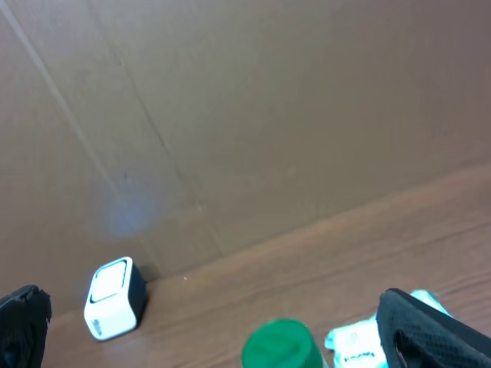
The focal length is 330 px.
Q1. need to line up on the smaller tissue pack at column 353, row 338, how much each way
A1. Right 13.2 centimetres and down 20.8 centimetres.

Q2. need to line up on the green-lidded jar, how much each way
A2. Right 5.1 centimetres and down 17.4 centimetres.

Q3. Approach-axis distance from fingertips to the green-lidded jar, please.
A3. 12.7 centimetres.

